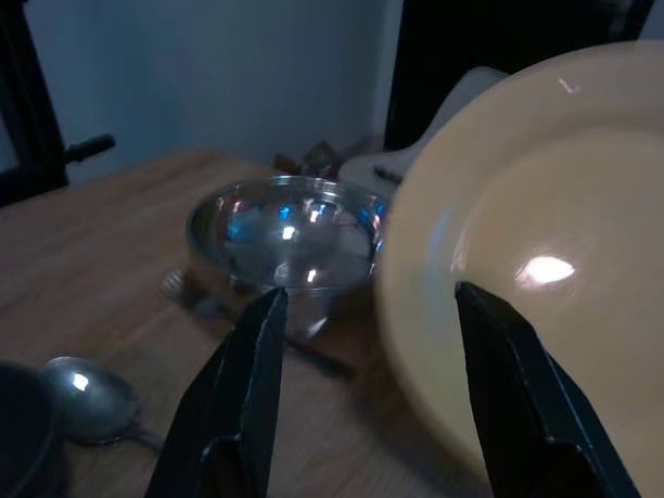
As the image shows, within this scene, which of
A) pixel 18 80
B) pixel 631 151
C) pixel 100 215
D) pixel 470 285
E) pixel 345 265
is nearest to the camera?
pixel 470 285

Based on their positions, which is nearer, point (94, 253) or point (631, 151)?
point (631, 151)

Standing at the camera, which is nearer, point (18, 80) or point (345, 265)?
point (345, 265)

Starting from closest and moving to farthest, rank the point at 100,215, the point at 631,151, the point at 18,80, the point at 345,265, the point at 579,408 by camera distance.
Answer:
1. the point at 579,408
2. the point at 631,151
3. the point at 345,265
4. the point at 100,215
5. the point at 18,80

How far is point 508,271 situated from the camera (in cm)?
18.6

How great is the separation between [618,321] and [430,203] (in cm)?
8.4

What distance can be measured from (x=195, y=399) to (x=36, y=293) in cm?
36.4

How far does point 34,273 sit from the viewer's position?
1.261 feet

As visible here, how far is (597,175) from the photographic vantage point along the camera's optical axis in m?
0.181

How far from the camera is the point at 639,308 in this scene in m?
0.162

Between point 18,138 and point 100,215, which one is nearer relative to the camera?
point 100,215

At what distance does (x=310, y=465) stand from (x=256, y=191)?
0.224 m

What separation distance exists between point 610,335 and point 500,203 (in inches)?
2.68

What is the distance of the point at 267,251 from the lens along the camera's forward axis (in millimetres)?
358

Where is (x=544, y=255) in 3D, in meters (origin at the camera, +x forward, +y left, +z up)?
(0.184, -0.089, -0.003)

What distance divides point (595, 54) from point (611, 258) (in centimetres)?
8.2

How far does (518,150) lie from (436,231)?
0.166 feet

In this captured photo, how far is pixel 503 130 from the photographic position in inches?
7.44

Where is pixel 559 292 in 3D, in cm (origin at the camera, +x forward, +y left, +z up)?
(17.5, -9.1, -1.7)

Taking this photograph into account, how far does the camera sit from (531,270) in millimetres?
183

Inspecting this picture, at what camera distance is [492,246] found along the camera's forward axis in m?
0.192

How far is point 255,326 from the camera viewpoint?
84 millimetres

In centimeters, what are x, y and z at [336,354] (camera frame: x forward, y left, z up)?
(32.4, -0.4, -7.7)
